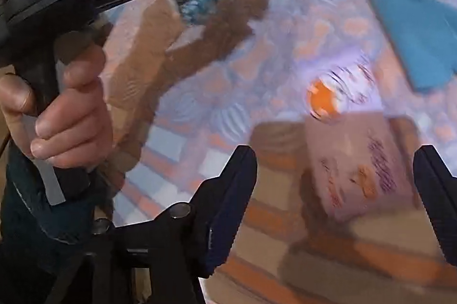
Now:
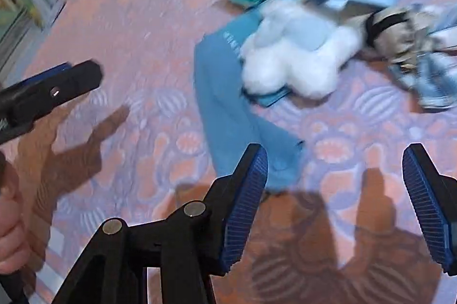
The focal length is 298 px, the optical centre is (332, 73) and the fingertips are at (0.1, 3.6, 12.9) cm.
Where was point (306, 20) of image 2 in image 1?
out of view
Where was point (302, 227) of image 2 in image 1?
out of view
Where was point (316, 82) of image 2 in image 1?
out of view
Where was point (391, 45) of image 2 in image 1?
out of view
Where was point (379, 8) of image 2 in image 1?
out of view
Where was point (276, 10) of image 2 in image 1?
out of view
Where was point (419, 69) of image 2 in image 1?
out of view
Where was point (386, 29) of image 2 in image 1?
out of view
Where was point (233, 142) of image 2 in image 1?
[417, 21]
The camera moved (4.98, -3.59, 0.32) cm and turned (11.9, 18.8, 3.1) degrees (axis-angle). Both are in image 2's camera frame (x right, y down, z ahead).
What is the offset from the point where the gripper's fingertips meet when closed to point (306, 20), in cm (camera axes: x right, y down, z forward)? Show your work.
Match in image 1: out of view, so can't triangulate
Depth ≈ 18.4 cm
Right of the camera = (x − centre x) × depth / focal length = (306 − 332) × 18.4 / 298 = -1.6 cm
Down from the camera = (y − centre y) × depth / focal length = (20 − 73) × 18.4 / 298 = -3.3 cm
Offset = (right, down, depth) − fingertips = (-1.6, -3.3, 18.4) − (0.1, 3.6, 12.9) = (-1.7, -6.9, 5.5) cm
Would closing now pinch that exact spot? no
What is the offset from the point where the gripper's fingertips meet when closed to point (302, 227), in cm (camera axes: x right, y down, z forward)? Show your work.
Match in image 1: out of view, so can't triangulate
Depth ≈ 13.8 cm
Right of the camera ≈ -1.5 cm
Down from the camera ≈ 7.9 cm
Offset = (right, down, depth) − fingertips = (-1.5, 7.9, 13.8) − (0.1, 3.6, 12.9) = (-1.6, 4.3, 0.9) cm
Would closing now pinch that exact spot? no
